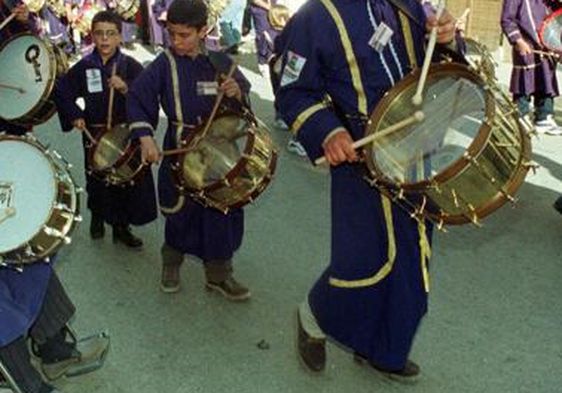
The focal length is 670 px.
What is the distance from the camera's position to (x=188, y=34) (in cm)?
355

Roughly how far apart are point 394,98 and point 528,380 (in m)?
1.52

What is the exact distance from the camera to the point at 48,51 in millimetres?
4475

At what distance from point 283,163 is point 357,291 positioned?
11.6 feet

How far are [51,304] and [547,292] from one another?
265cm

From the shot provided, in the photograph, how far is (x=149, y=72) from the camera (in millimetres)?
3628

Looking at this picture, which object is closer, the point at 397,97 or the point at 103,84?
the point at 397,97

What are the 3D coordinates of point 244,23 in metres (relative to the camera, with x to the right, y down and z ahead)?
(-0.73, -3.45, 13.20)

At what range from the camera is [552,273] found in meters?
4.11

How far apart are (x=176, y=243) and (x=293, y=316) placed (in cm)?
78

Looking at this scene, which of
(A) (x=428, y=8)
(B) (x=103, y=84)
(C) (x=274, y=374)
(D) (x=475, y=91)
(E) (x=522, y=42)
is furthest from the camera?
(E) (x=522, y=42)

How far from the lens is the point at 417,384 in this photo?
3073 mm

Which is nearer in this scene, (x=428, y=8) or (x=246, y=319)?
(x=246, y=319)

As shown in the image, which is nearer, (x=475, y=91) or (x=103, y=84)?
(x=475, y=91)

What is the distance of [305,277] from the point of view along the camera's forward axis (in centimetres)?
411

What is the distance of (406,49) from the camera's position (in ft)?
8.81

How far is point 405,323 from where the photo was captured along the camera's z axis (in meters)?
2.83

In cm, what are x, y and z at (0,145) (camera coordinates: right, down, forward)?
(-117, -21, 275)

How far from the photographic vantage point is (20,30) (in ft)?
15.8

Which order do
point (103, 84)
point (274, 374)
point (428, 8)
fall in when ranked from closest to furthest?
point (274, 374) < point (103, 84) < point (428, 8)

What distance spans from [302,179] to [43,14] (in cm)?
957

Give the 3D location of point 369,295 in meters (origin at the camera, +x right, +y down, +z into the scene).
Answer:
(0.36, 0.40, 2.83)

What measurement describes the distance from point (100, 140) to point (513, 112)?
2.68 m
